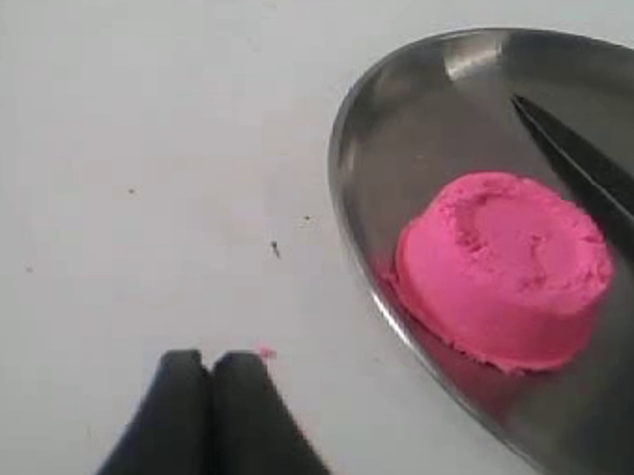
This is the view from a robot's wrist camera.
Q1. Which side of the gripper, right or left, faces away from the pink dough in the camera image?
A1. left

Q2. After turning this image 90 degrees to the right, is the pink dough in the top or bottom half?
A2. bottom

